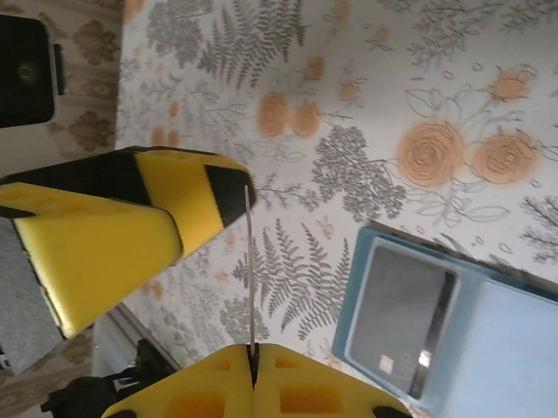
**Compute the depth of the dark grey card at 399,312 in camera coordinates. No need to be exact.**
244 millimeters.

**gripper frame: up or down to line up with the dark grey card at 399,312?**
Down.

